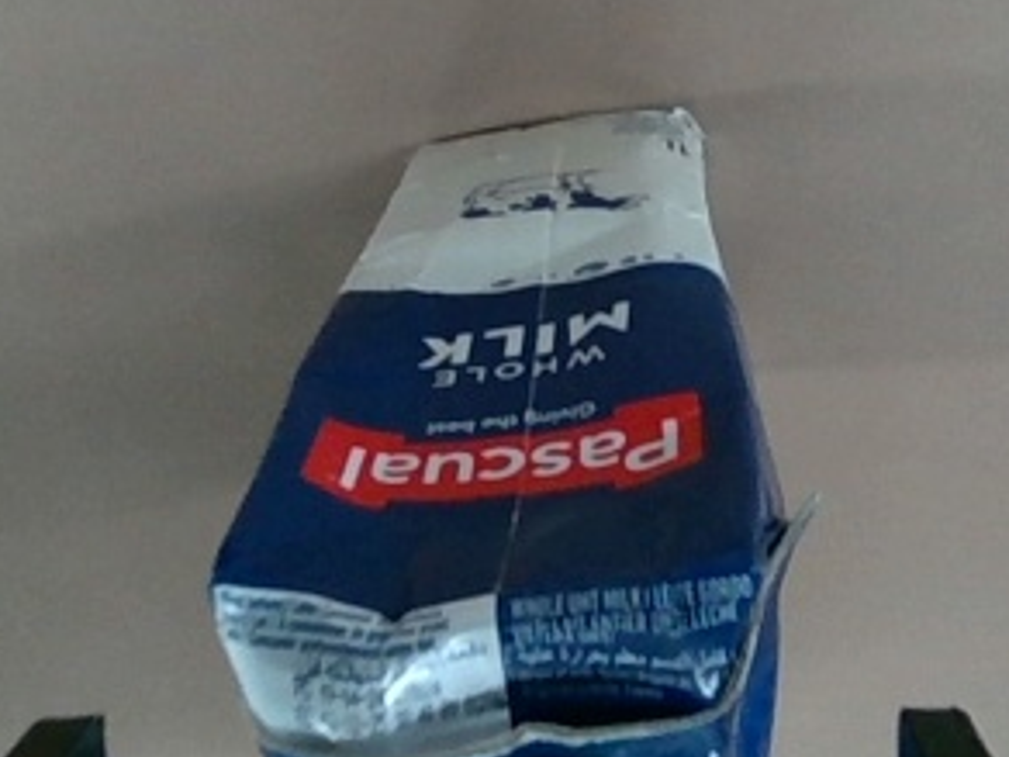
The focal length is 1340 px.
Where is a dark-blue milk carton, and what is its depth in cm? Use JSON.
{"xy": [502, 554], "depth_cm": 16.4}
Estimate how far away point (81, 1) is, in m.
0.332
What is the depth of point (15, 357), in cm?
37.5
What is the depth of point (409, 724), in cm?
15.6
